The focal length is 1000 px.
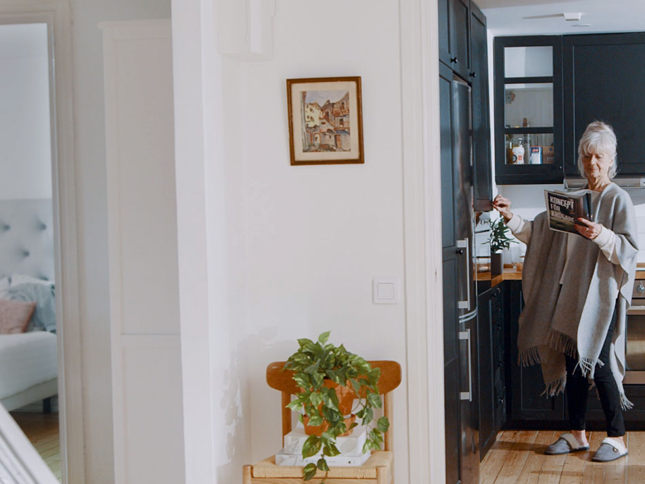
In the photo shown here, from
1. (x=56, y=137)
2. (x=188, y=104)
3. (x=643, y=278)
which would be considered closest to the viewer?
(x=188, y=104)

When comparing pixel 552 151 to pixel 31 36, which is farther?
pixel 552 151

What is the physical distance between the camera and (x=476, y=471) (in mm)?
4539

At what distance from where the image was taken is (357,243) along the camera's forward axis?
142 inches

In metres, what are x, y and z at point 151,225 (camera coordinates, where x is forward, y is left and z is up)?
(3.80, 0.64, 0.06)

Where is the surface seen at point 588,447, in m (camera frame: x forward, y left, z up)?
(5.18, -1.41, -1.09)

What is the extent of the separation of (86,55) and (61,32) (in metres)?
0.14

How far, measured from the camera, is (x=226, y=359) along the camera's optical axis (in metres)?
3.48

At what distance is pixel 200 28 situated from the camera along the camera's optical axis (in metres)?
3.34

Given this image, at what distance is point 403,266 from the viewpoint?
3583 millimetres

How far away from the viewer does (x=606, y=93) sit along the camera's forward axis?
19.3 ft

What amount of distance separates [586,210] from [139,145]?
6.93ft

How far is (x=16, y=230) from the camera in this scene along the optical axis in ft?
14.3

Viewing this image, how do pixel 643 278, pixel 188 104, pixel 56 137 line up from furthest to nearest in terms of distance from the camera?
pixel 643 278 > pixel 56 137 > pixel 188 104

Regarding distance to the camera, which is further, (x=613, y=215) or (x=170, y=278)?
(x=613, y=215)

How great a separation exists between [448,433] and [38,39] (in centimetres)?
237

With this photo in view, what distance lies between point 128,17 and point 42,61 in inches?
18.9

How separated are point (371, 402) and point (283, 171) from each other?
35.7 inches

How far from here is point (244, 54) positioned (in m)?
3.50

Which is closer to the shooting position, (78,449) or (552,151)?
(78,449)

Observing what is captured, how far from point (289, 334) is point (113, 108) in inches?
41.9

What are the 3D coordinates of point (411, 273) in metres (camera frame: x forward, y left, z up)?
(3.58, -0.32, -0.12)

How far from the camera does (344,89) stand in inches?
141
